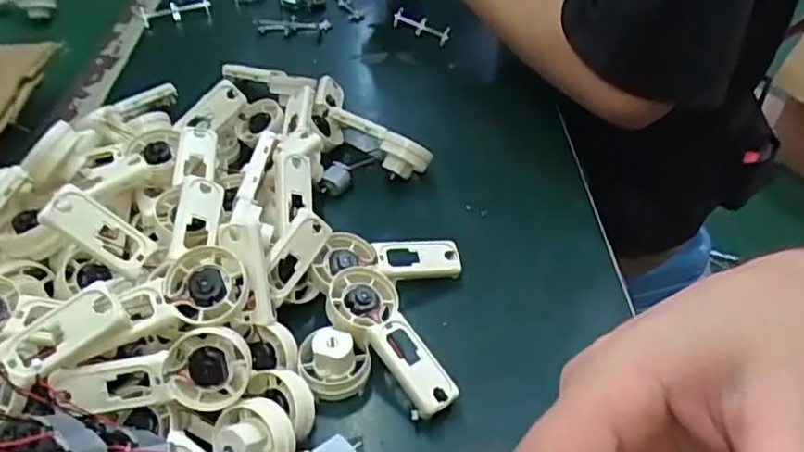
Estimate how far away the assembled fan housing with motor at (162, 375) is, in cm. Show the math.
Endpoints: (59, 397), (245, 341)
True span ≈ 9.5 cm
Apparent span = √((245 - 59)² + (397 - 341)²) = 194 px
Focal length ≈ 650 px
Distance = focal length · true span / apparent span = 650 · 9.5 / 194 = 31.8 cm
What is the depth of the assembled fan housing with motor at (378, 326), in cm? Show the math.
Endpoints: (334, 275), (453, 401)
True span ≈ 9.6 cm
Apparent span = √((453 - 334)² + (401 - 275)²) = 173 px
Distance = focal length · true span / apparent span = 650 · 9.6 / 173 = 36.1 cm
